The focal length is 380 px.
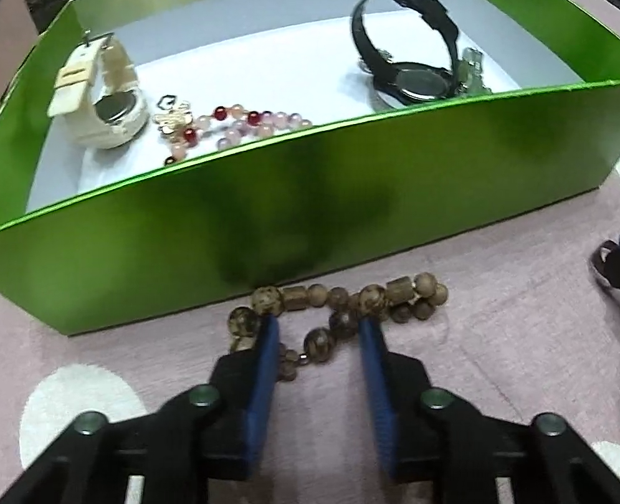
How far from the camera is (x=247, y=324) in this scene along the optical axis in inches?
5.24

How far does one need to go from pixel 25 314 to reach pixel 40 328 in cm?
1.5

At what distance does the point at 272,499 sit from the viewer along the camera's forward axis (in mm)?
108

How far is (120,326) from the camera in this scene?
14.3 centimetres

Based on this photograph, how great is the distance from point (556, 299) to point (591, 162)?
6.2 centimetres

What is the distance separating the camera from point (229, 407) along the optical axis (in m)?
0.081

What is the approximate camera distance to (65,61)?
0.172 meters

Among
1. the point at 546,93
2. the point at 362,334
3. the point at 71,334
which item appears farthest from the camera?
the point at 71,334

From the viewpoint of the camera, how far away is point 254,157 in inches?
3.40

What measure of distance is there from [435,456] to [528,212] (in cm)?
13.1

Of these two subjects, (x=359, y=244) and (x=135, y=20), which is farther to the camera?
(x=135, y=20)

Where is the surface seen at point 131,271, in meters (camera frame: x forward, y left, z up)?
(0.113, 0.057, -0.007)

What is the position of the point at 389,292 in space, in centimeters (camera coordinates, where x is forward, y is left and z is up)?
(13.0, -2.7, -1.4)

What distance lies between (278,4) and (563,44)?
0.622ft

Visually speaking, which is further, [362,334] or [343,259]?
[343,259]

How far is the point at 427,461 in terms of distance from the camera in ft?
0.217

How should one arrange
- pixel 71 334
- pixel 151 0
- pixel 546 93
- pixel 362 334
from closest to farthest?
pixel 546 93, pixel 362 334, pixel 71 334, pixel 151 0

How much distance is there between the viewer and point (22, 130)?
130 millimetres

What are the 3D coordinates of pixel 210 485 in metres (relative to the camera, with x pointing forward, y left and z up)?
(0.111, 0.034, -0.081)

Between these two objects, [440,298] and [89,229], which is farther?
[440,298]

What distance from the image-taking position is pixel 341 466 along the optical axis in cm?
11.3

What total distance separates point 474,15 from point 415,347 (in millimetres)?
228

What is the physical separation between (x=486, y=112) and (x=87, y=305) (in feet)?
0.480
